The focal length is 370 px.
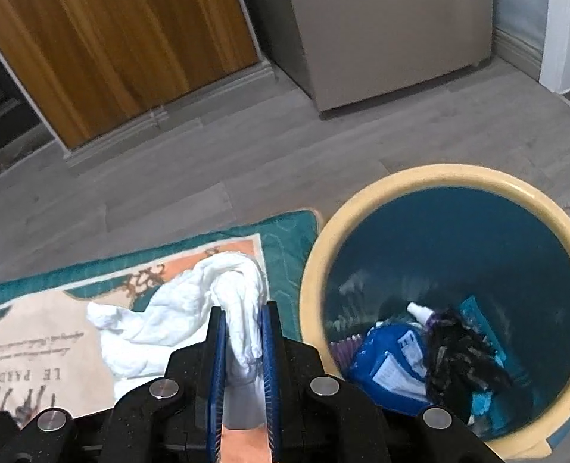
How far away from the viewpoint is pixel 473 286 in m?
0.41

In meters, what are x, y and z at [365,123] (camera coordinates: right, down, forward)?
(0.186, -0.243, 0.796)

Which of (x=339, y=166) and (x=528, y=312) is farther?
(x=339, y=166)

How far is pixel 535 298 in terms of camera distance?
30.9 cm

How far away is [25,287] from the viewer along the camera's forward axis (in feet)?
1.26

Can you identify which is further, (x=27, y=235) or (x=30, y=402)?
(x=27, y=235)

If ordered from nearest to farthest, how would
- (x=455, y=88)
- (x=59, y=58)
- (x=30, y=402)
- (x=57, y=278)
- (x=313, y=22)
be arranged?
(x=30, y=402)
(x=57, y=278)
(x=313, y=22)
(x=59, y=58)
(x=455, y=88)

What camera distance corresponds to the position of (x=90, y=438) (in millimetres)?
62

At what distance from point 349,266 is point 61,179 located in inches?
39.01

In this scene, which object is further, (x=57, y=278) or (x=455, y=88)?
(x=455, y=88)

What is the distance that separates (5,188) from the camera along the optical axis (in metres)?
1.06

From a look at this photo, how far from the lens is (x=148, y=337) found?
0.16 meters

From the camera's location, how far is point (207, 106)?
956mm

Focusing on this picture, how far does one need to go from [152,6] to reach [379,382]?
33.94 inches

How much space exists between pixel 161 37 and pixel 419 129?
2.094 ft

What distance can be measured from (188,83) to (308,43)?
0.37m

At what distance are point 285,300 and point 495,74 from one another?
922mm

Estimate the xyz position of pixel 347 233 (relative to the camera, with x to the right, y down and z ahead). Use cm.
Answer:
(5.4, 0.2, 31.2)

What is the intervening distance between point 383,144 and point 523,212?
1.575 feet

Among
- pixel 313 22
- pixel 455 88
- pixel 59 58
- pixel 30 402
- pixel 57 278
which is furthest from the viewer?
pixel 455 88

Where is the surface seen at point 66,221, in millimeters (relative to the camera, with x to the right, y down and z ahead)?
(-563, -25, 830)

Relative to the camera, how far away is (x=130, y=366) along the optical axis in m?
0.15

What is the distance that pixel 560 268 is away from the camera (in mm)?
264
